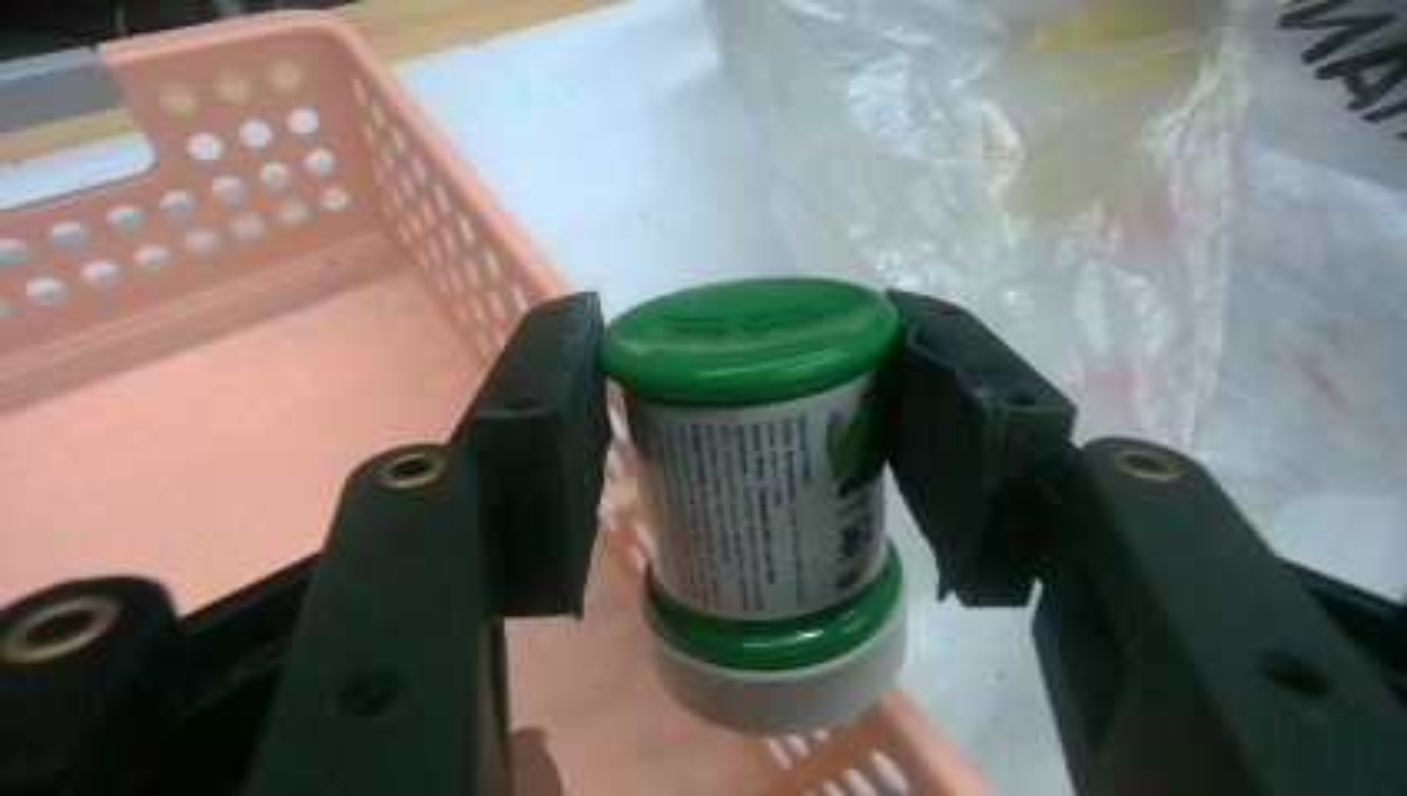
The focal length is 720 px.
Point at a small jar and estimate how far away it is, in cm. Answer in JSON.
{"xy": [744, 356], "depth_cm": 8.0}
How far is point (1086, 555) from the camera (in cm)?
6.2
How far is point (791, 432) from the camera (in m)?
0.081
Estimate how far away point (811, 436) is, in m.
0.082
